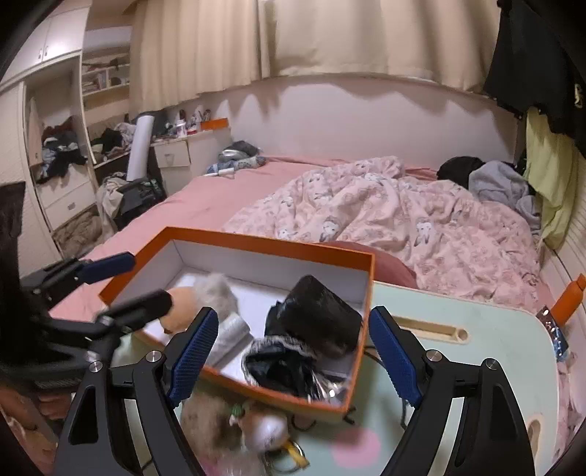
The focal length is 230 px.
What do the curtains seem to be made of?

They seem to be made of fabric.

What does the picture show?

Black gripper fingers are near an open container of assorted items on a pale table, in a bedroom with an unmade bed, shelves and curtains.

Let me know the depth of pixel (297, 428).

131 mm

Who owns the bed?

The photo can't tell me who owns it.

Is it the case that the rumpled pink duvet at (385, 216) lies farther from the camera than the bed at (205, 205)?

no

